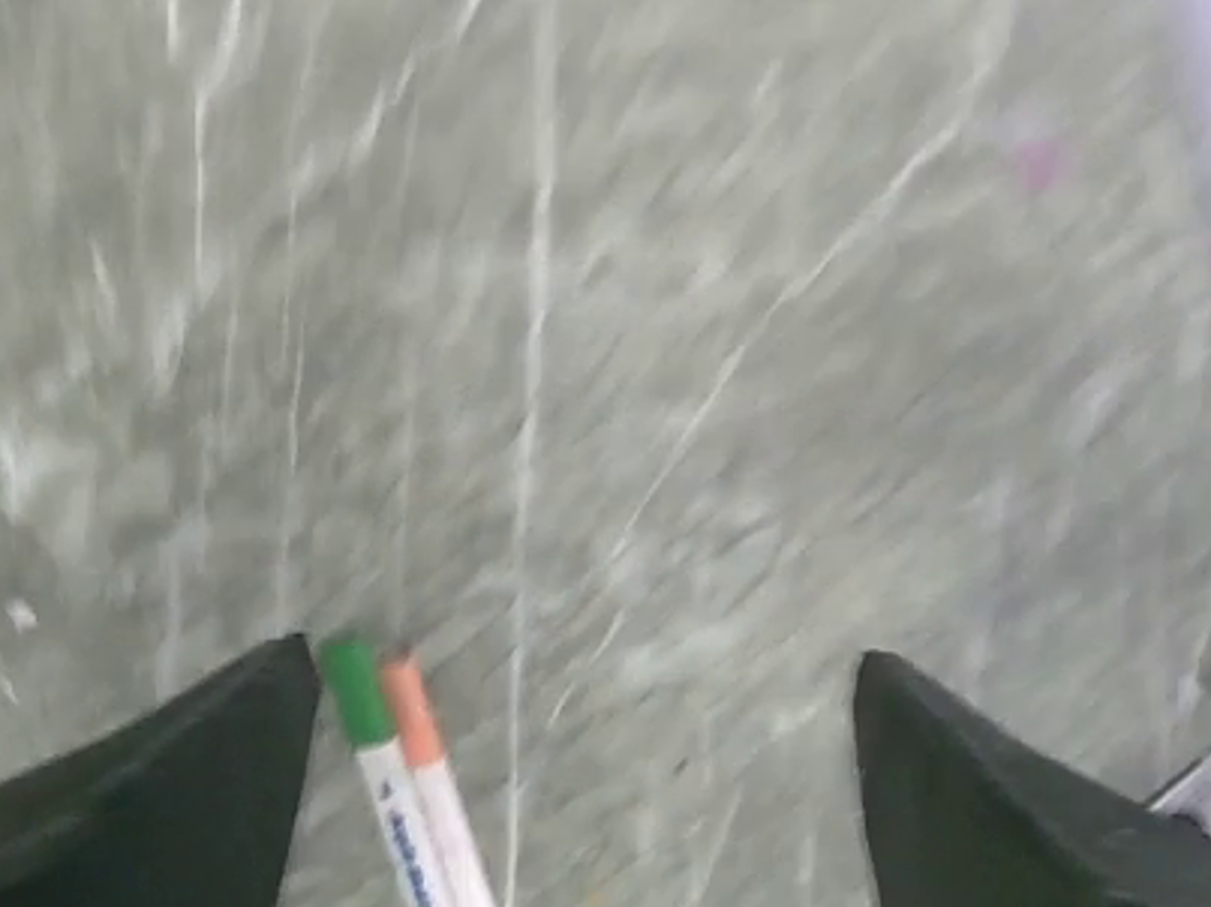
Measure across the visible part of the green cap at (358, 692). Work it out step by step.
True span ≈ 3.2 cm
Edge pixels: (335, 636), (379, 742)
Span in the image = √((379 − 335)² + (742 − 636)²) = 115 px
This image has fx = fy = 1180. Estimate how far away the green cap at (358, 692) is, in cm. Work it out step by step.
Depth = focal length × true span / span in the image = 1180 × 3.2 / 115 = 32.8 cm
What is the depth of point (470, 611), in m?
0.357
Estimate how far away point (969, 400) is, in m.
0.492
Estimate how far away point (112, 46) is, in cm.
30.0
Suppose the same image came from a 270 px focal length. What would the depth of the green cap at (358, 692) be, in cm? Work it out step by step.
Depth = focal length × true span / span in the image = 270 × 3.2 / 115 = 7.5 cm
